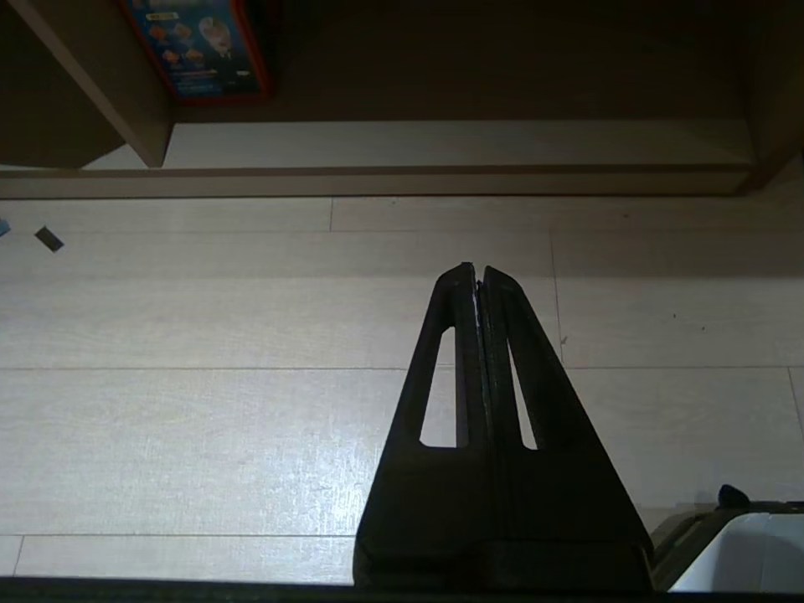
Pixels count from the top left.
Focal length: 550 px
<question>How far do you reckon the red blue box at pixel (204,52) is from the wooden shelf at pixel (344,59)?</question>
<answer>187mm</answer>
